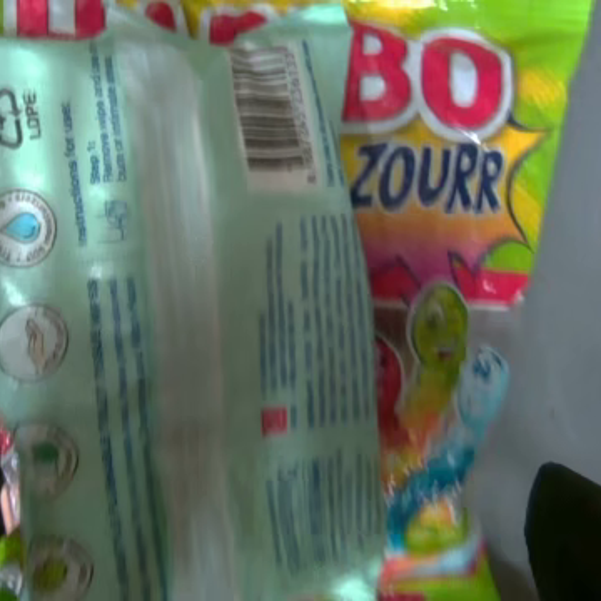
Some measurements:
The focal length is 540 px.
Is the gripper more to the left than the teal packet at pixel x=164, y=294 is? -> No.
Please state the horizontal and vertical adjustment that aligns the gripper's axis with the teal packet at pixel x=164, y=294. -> It's 1.1 centimetres left and 3.3 centimetres up.
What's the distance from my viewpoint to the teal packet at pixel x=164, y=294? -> It's roughly 9.2 centimetres from the lens.
